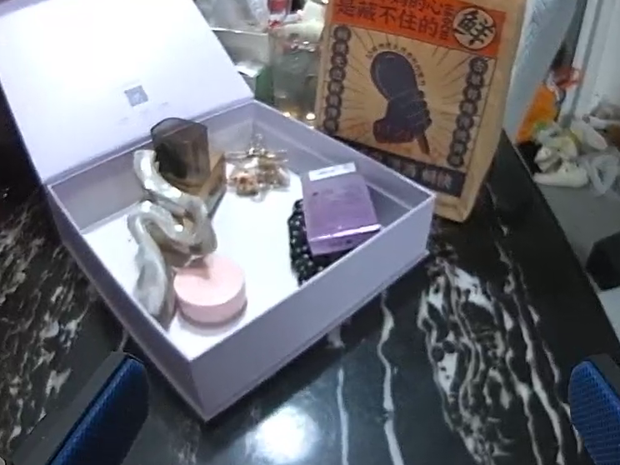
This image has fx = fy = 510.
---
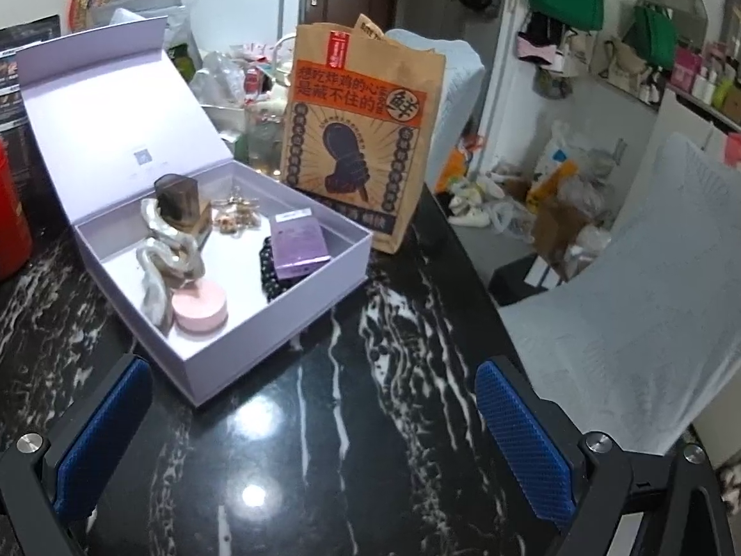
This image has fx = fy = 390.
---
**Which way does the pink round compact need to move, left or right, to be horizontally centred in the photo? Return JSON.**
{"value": "right"}

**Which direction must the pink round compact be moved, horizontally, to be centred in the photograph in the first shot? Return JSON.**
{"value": "right"}

